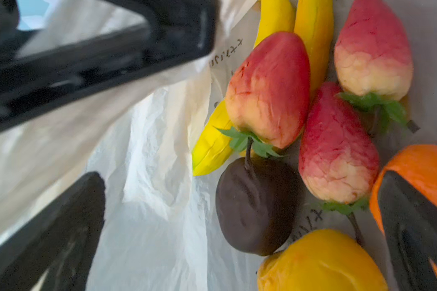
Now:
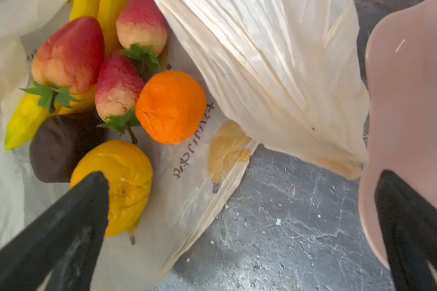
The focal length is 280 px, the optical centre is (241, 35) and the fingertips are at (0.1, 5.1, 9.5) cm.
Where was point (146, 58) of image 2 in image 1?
[381, 111]
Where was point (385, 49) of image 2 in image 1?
out of view
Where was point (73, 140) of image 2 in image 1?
[270, 207]
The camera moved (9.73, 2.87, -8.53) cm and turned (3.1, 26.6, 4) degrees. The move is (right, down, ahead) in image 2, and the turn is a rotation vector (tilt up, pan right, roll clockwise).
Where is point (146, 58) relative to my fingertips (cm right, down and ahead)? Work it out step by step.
In image 1: (381, 111)
Lens distortion: small
With the camera's turn undone = (381, 111) rotated by (-3.1, -26.6, -4) degrees = (247, 114)
Parallax in x = 247 - 146 = 101 px
Pixels from centre = 247 - 241 = 6 px
Depth = (focal length * move right - pixels from centre * move ahead) / parallax = (280 * 9.73 - 6 * (-8.53)) / 101 = (2724.4 - (-51.18)) / 101 = 2775.58 / 101 = 27.5 cm
Right of the camera ≈ -9.2 cm
Down from the camera ≈ 2.1 cm
From the fingertips = (right, down, depth) - fingertips = (-9.2, 2.1, 27.5) - (0.1, 5.1, 9.5) = (-9.3, -3.0, 18.0) cm
Between the fingers? no
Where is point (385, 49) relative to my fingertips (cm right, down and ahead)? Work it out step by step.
In image 1: out of view, so can't triangulate
Depth by eye ≈ 17.4 cm
Right of the camera = (x - centre x) * depth / focal length = (385 - 241) * 17.4 / 280 = 8.9 cm
Down from the camera = (y - centre y) * depth / focal length = (49 - 35) * 17.4 / 280 = 0.9 cm
From the fingertips = (right, down, depth) - fingertips = (8.9, 0.9, 17.4) - (0.1, 5.1, 9.5) = (8.8, -4.2, 7.9) cm
Between the fingers? no
